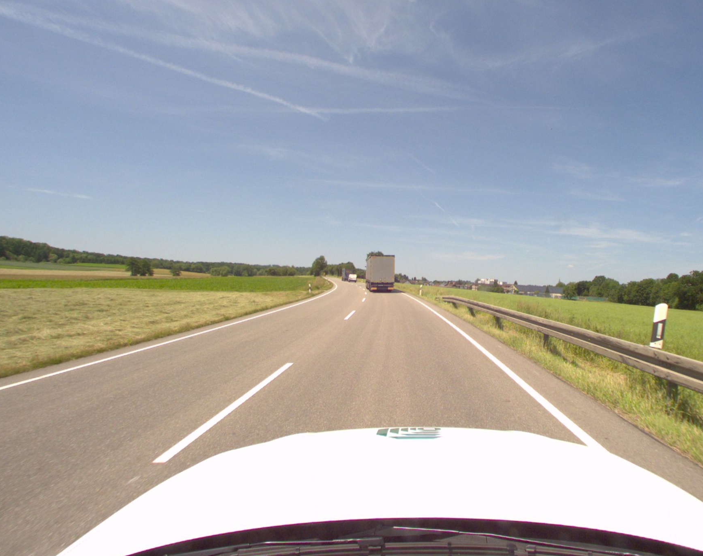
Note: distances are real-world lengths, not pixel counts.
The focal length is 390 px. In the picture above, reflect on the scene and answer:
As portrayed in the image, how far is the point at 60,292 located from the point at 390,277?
1282 inches

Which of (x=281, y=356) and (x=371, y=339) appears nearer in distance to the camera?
(x=281, y=356)

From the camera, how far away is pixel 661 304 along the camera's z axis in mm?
4431

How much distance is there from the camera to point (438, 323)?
1326 cm

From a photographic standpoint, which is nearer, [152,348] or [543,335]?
[543,335]

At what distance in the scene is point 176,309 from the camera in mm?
29694

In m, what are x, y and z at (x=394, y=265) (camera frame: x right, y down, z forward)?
(4.75, -1.28, 40.72)

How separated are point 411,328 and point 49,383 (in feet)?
27.8

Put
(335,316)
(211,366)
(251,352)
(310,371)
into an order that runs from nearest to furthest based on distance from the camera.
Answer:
(310,371) < (211,366) < (251,352) < (335,316)

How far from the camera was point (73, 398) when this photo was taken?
19.1 feet

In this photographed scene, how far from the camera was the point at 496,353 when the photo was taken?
763 cm

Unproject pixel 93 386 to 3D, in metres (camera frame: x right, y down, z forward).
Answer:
(-3.76, 1.60, 6.46)

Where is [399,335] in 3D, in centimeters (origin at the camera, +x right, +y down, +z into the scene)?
(137, 154, 1058)

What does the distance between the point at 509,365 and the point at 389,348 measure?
279 cm

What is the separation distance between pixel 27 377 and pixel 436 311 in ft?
47.1

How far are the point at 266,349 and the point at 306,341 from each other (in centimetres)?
132

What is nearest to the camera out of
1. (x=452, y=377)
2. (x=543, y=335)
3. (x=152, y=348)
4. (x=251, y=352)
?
(x=452, y=377)

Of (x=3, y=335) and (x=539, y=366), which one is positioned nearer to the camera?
(x=539, y=366)

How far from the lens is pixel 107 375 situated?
7137 mm

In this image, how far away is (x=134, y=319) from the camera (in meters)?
23.6

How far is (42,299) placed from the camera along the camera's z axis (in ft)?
120

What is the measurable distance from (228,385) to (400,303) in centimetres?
1927

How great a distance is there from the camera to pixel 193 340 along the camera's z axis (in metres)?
10.9
